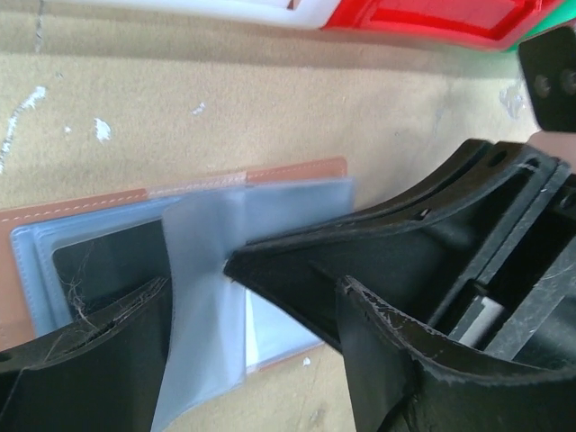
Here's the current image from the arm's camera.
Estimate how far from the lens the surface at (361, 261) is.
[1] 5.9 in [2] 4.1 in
[1]
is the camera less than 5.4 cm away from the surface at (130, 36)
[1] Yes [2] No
[2]
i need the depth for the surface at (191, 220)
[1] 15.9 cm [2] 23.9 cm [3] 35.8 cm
[1]
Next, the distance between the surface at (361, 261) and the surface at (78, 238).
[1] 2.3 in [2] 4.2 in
[2]
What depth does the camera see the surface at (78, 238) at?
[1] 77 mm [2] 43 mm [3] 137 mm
[3]
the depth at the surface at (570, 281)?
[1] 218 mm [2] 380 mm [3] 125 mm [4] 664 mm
[3]
